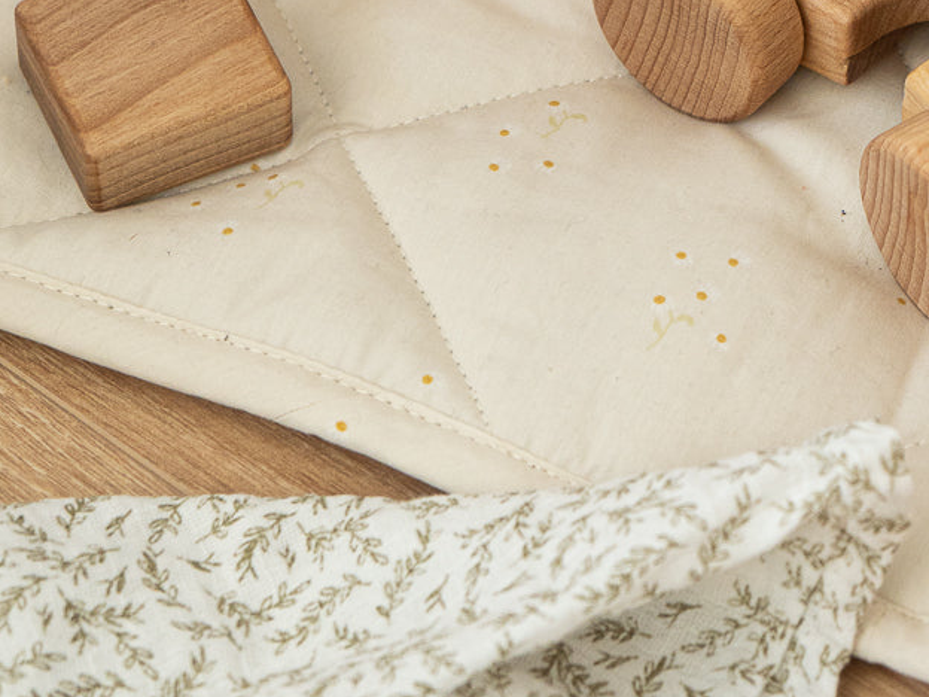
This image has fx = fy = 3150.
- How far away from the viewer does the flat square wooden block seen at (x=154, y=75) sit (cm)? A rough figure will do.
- 61 centimeters.
